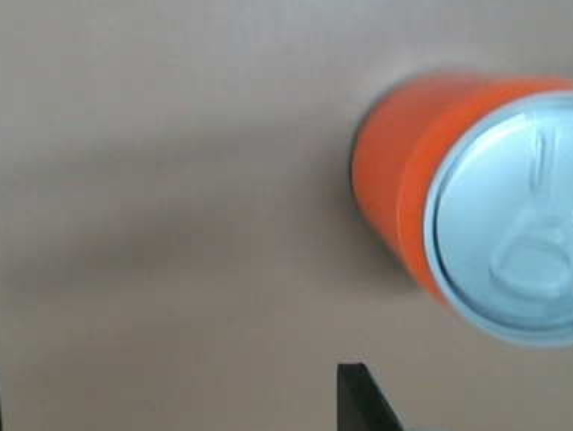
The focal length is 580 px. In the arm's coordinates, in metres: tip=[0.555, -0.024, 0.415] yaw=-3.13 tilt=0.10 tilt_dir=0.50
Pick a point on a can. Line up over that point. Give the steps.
Can: pixel (517, 205)
Going straight down, the gripper lands at: (229, 156)
Offset right in the image ≈ 0.193 m
Offset up in the image ≈ -0.002 m
Image right, in the arm's axes = (cos(yaw), sin(yaw)) = (cos(-3.13), sin(-3.13)) = (-1.000, -0.012)
Image up, in the arm's axes = (-sin(yaw), cos(yaw)) = (0.012, -1.000)
Move = offset right × image right + offset up × image up = 0.193 × (-1.000, -0.012) + (-0.002) × (0.012, -1.000) = (-0.193, 0.000) m
Goal = tip + move = (0.555, -0.024) + (-0.193, 0.000) = (0.362, -0.024) m
Distance to move = √((-0.193)² + 0.000²) = 0.193 m
Lined up already (within 0.02 m)? 0.193 ≥ 0.02, so no
